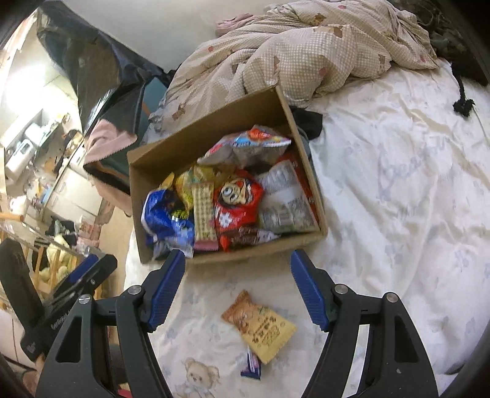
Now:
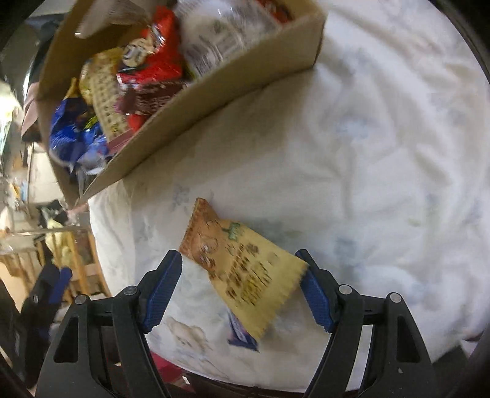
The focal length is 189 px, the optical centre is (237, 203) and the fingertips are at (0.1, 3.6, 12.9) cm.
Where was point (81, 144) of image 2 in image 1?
[172, 229]
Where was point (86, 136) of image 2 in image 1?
[175, 224]
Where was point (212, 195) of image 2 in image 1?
[251, 289]
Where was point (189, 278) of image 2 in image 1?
[221, 333]
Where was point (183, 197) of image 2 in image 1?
[231, 286]
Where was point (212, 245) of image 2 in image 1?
[249, 315]
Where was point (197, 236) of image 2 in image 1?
[239, 310]
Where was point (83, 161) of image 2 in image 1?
[171, 241]
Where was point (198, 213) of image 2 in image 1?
[242, 298]
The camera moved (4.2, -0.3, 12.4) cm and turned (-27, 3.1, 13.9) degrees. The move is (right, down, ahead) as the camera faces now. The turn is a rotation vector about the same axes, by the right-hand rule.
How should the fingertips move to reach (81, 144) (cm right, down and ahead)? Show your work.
In image 1: (172, 229)
Lens distortion: too large to triangulate
Depth by eye ≈ 13.5 cm
Right of the camera ≈ -15.7 cm
Down from the camera ≈ -6.0 cm
Offset = (right, down, depth) - fingertips = (-15.7, -6.0, 13.5) - (0.1, 3.6, 12.9) = (-15.8, -9.6, 0.6) cm
Between the fingers? no
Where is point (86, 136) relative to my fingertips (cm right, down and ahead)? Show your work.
In image 1: (175, 224)
Lens distortion: too large to triangulate
Depth by eye ≈ 14.4 cm
Right of the camera ≈ -16.2 cm
Down from the camera ≈ -7.2 cm
Offset = (right, down, depth) - fingertips = (-16.2, -7.2, 14.4) - (0.1, 3.6, 12.9) = (-16.3, -10.8, 1.5) cm
Between the fingers? no
